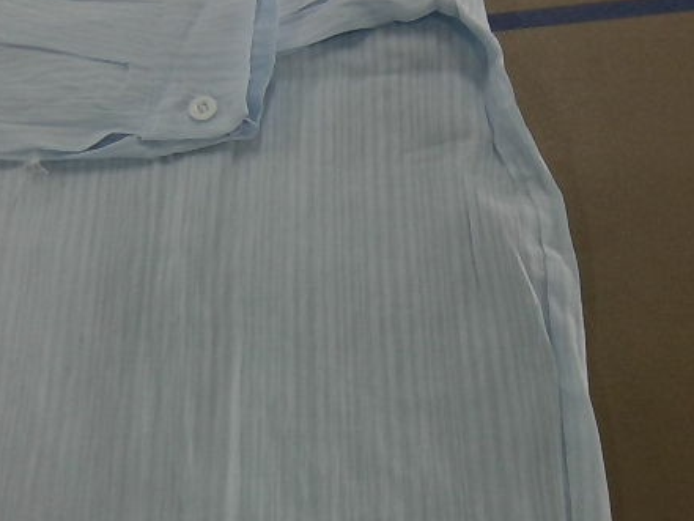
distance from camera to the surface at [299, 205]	30.5 centimetres.
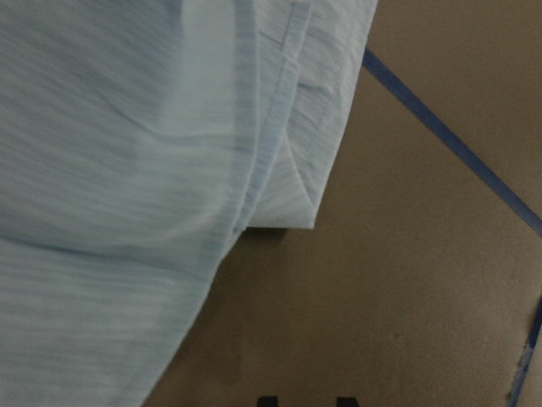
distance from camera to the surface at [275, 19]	18.1 centimetres.
